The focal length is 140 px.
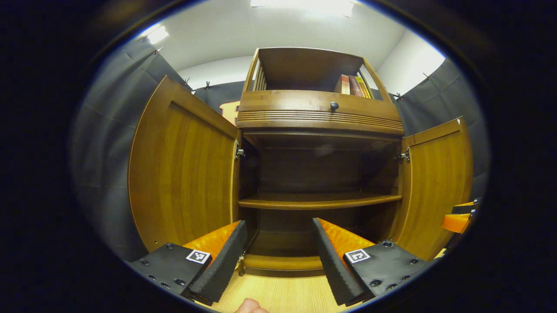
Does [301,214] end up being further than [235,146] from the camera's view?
Yes

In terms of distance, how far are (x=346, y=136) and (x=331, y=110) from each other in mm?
97

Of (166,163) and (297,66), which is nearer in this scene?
(166,163)

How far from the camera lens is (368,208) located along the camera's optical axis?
548mm

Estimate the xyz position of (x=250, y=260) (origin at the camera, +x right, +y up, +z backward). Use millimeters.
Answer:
(-99, -431, -380)

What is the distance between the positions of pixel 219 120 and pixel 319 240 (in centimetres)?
29.5

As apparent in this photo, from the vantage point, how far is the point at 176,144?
0.163 metres

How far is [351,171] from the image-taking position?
2.245 ft

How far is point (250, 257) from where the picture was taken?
401 millimetres

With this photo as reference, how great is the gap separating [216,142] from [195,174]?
3.78 inches

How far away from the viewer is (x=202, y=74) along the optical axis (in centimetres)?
147.3

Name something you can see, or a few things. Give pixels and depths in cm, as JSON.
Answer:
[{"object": "brown wooden shoe cabinet", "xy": [320, 117], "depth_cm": 36.9}, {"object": "dark knob", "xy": [334, 105], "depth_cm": 35.6}]

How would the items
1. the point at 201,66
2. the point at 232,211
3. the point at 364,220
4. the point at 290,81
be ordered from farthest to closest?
the point at 201,66 > the point at 290,81 > the point at 364,220 > the point at 232,211

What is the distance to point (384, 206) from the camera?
413 millimetres

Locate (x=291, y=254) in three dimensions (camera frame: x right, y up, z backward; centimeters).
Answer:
(5.8, -44.2, -43.2)

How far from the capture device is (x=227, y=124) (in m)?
0.308

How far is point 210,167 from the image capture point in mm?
255

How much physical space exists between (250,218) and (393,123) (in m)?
0.686
